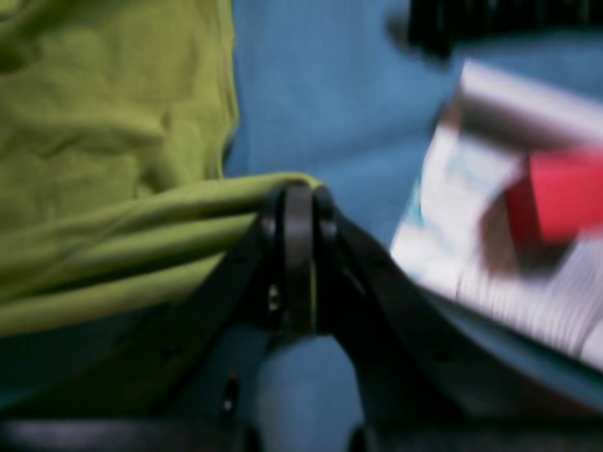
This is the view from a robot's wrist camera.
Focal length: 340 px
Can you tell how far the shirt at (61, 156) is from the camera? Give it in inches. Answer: 7.4 inches.
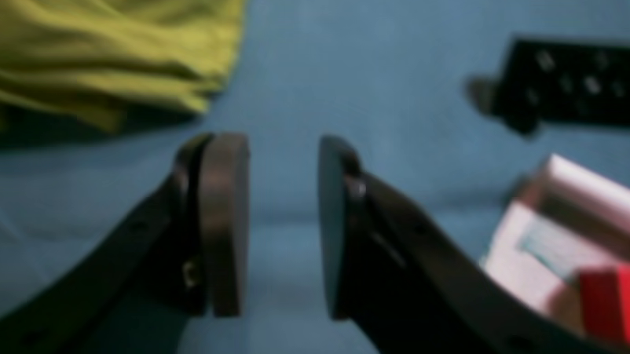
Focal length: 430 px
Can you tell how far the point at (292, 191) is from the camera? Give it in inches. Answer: 9.1 inches.
